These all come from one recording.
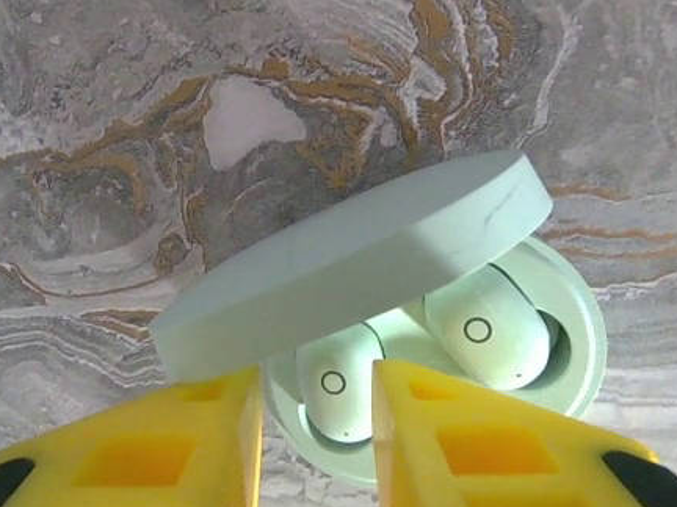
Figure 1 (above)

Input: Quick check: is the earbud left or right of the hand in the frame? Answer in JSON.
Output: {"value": "right"}
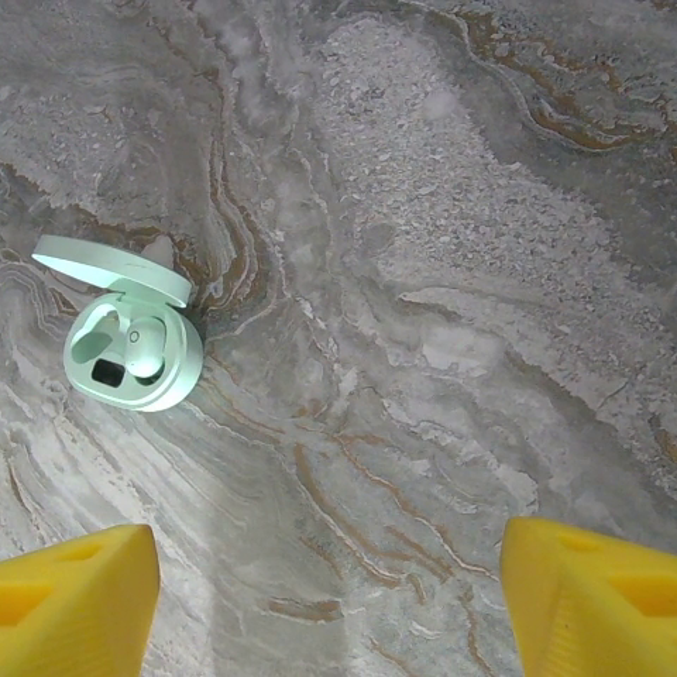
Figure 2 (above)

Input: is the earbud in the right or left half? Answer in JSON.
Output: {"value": "left"}
